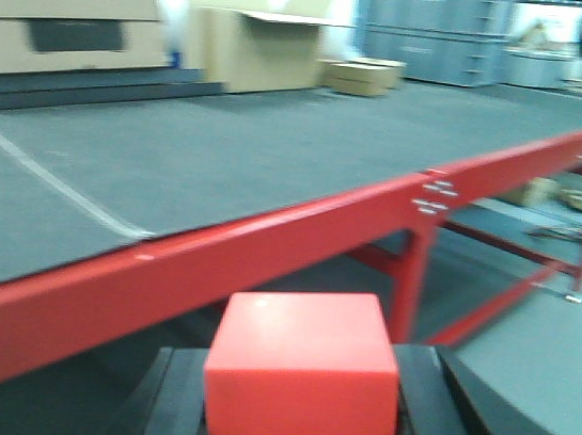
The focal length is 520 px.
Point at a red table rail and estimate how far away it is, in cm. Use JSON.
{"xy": [221, 257], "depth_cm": 74.0}
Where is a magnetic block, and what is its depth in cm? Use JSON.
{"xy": [301, 401], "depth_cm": 9.2}
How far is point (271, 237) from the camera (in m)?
0.80
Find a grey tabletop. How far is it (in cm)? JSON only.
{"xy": [221, 149], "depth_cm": 112.4}
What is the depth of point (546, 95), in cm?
228.0
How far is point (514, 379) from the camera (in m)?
1.82
